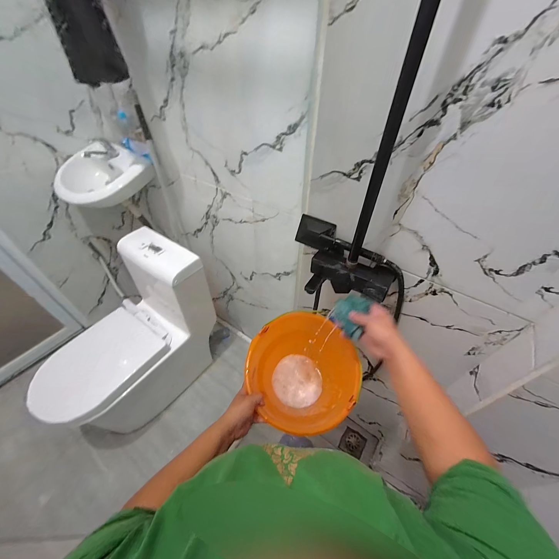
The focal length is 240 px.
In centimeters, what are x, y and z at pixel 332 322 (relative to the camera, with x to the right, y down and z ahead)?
(11.4, 9.4, 53.1)

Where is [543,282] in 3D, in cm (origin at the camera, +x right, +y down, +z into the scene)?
(48.1, 0.6, 44.6)

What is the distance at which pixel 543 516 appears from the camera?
49.5 centimetres

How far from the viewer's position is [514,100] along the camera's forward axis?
345mm

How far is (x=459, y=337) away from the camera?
61.6 cm

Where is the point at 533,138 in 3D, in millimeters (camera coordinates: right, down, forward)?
(368, -204, 355)

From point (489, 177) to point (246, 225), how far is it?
0.72 m

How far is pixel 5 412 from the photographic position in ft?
3.92

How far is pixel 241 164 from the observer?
2.551 ft

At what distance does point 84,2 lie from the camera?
62.3 centimetres

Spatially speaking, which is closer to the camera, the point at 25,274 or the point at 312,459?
the point at 312,459

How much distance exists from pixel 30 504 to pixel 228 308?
126.8 cm

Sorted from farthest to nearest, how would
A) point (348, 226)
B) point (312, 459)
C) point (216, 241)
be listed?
point (216, 241) → point (348, 226) → point (312, 459)

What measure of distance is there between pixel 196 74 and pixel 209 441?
35.65 inches

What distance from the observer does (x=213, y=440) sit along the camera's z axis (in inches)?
17.24

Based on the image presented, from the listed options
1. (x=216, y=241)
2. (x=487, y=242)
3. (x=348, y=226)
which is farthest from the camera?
(x=216, y=241)

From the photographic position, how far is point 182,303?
1.02 m

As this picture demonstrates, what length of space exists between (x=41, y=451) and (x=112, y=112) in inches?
64.72

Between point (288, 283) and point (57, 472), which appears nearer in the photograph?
point (288, 283)

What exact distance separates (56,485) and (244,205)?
5.306 ft

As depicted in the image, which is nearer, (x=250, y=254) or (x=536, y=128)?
(x=536, y=128)

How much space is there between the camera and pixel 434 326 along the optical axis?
63.9 centimetres

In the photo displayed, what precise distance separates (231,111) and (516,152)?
25.65 inches
